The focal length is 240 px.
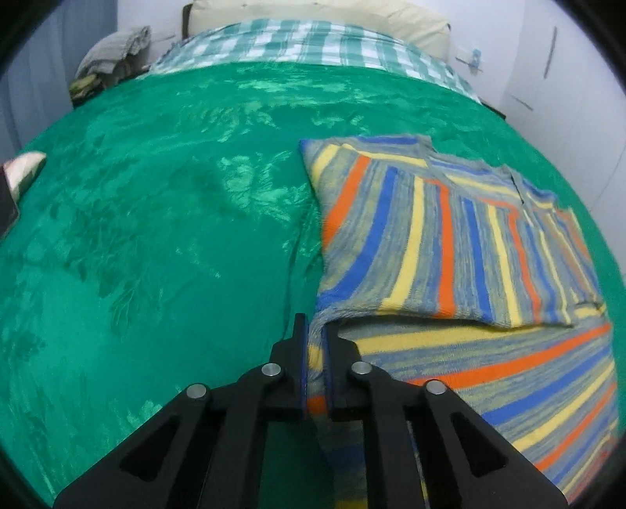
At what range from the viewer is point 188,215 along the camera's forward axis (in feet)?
0.471

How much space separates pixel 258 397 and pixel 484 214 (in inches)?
8.27

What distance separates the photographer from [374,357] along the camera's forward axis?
98 mm

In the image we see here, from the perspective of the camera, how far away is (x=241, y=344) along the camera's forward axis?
10.1 centimetres

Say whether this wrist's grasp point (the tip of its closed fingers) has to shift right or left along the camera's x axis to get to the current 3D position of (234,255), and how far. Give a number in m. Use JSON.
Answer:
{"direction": "left", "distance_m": 0.041}

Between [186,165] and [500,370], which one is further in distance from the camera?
[186,165]

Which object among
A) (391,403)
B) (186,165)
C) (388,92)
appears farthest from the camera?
(388,92)

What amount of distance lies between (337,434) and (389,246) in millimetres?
99

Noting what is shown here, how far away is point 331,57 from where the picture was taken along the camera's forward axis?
746 mm

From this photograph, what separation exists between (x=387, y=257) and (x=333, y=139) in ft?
0.462

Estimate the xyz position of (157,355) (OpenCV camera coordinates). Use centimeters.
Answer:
(-7.2, 4.5, 9.2)

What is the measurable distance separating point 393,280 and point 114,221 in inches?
7.57

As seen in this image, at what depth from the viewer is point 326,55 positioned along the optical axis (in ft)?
2.484

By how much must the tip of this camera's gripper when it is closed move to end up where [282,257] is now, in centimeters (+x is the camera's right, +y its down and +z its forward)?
(-1.5, -3.6, 0.1)

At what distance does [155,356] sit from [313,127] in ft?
0.816

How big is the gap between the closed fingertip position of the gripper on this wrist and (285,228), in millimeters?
57

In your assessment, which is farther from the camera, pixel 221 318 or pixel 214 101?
pixel 214 101

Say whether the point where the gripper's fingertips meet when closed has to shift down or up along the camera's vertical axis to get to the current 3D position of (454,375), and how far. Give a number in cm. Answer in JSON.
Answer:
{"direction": "down", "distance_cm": 2.1}

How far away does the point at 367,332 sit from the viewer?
10.4cm

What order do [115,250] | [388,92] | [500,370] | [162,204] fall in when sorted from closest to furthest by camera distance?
[500,370]
[115,250]
[162,204]
[388,92]

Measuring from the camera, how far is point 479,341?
0.102 meters

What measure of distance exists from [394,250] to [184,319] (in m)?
0.116

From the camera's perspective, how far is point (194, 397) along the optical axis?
0.193 feet

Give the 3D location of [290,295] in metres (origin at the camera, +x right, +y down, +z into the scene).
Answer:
(-0.010, 0.018, 0.119)

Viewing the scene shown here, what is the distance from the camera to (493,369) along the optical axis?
0.092 m

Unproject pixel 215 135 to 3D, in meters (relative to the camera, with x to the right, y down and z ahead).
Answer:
(-0.098, -0.129, 0.213)
